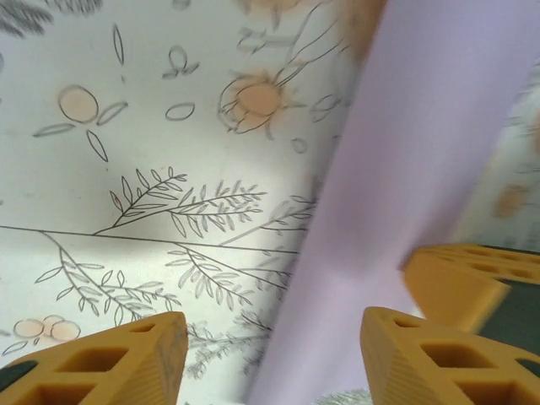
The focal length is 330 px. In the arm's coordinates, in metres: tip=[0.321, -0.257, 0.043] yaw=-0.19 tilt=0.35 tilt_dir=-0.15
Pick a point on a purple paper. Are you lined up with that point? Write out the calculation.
Purple paper: pixel (449, 63)
Going straight down, the gripper lands at: (240, 259)
Error right in the picture ~ 0.078 m
Error up in the picture ~ 0.065 m
Picture right, in the arm's axes = (cos(yaw), sin(yaw)) = (cos(-0.19), sin(-0.19)) = (0.982, -0.189)
Picture up, in the arm's axes = (-sin(yaw), cos(yaw)) = (0.189, 0.982)
Move = error right * picture right + error up * picture up = 0.078 * (0.982, -0.189) + 0.065 * (0.189, 0.982) = (0.089, 0.049) m
Goal = tip + move = (0.321, -0.257) + (0.089, 0.049) = (0.410, -0.208) m
Distance to move = sqrt(0.089**2 + 0.049**2) = 0.102 m
Lined up (within 0.02 m)? 0.102 >= 0.02, so no
